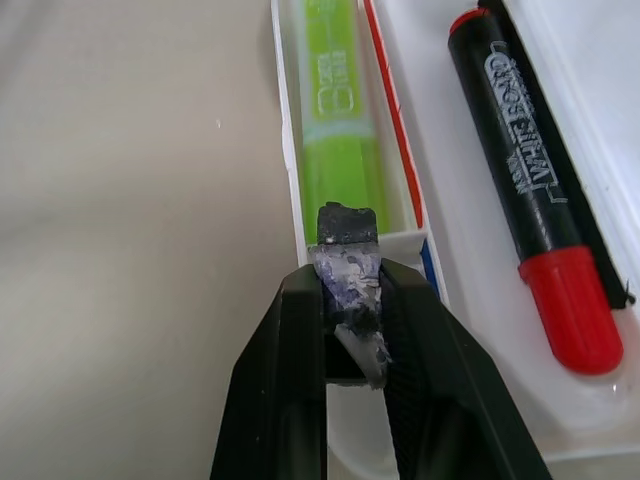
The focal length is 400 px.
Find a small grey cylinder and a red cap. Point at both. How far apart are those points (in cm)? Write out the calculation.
Small grey cylinder: pixel (347, 271), depth ~ 8.4 cm
Red cap: pixel (565, 301), depth ~ 10.5 cm
Offset across the image ~ 6.1 cm
Depth offset = 10.5 - 8.4 = 2.1 cm
Straight-line distance = sqrt(offset across the image**2 + depth offset**2) = sqrt(6.1**2 + 2.1**2) = 6.5 cm
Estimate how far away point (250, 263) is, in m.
0.131
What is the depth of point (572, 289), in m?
0.105
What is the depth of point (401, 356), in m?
0.068
